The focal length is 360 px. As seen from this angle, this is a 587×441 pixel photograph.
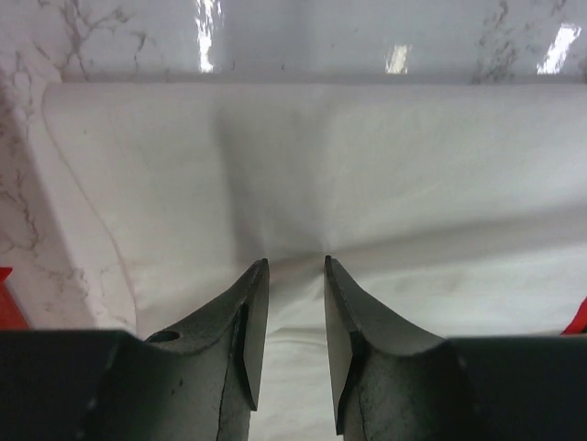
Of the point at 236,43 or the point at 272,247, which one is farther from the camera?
the point at 272,247

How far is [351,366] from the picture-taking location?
70 mm

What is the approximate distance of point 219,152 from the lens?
4.96 inches

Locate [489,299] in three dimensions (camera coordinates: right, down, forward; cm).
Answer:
(9.4, 3.8, 17.6)

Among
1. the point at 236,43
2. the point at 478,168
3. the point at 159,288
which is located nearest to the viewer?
the point at 236,43

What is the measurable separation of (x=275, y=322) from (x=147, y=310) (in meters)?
0.062

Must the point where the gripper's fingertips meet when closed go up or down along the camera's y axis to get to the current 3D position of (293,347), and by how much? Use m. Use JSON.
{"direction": "down", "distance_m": 0.048}

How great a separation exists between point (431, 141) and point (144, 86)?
9.8 cm

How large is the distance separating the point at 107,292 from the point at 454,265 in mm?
159

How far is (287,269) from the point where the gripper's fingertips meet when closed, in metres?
0.010

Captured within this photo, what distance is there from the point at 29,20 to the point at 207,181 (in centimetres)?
6.8

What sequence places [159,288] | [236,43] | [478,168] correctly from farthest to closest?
1. [159,288]
2. [478,168]
3. [236,43]

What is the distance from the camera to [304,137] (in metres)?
0.123

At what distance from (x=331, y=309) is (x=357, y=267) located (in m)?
0.049

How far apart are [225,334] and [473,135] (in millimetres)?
106

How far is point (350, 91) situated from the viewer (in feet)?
0.380

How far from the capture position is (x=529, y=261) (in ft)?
0.524

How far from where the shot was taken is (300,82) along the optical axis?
11.5cm

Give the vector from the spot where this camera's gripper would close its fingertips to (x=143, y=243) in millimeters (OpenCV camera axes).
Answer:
(-63, -10, 1)

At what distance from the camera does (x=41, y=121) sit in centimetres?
11.9

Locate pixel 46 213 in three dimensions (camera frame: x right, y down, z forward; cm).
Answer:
(-9.9, -0.3, 14.0)

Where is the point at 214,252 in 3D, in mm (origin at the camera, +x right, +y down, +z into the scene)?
(-36, 13, 153)

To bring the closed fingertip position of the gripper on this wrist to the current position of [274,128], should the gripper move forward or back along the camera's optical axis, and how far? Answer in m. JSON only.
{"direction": "back", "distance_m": 0.028}

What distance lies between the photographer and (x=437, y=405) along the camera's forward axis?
1.42 inches

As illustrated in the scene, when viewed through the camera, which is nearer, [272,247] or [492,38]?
[492,38]

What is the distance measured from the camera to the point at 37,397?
0.100ft

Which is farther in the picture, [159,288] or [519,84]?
[159,288]
